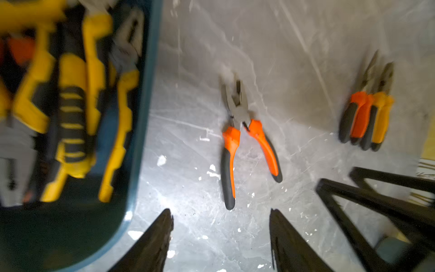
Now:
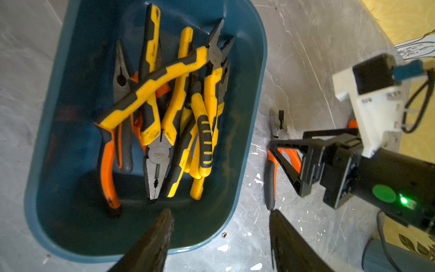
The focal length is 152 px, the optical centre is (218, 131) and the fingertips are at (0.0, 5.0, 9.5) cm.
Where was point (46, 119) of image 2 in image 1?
out of view
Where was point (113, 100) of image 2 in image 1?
out of view
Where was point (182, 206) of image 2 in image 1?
[85, 210]
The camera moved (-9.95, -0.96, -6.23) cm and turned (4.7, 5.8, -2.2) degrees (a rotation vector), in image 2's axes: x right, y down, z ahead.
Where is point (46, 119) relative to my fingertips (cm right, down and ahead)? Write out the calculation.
Match in image 1: out of view, so can't triangulate
Estimated depth ≈ 9.7 cm
Right of the camera = (x − centre x) × depth ÷ focal length = (46 − 218) × 9.7 ÷ 152 = -11.0 cm
Down from the camera = (y − centre y) × depth ÷ focal length = (119 − 131) × 9.7 ÷ 152 = -0.8 cm
Offset = (right, down, depth) − fingertips = (-11.0, -0.8, 9.7) − (0.0, 5.0, 9.5) = (-11.0, -5.8, 0.2) cm
Between the fingers? no
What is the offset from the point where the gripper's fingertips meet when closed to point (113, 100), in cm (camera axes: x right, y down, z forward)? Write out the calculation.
Match in image 1: out of view, so can't triangulate
Estimated depth ≈ 15.3 cm
Right of the camera ≈ -10.6 cm
Down from the camera ≈ -2.9 cm
Offset = (right, down, depth) − fingertips = (-10.6, -2.9, 15.3) − (0.0, 5.0, 9.5) = (-10.6, -7.9, 5.8) cm
Between the fingers? no
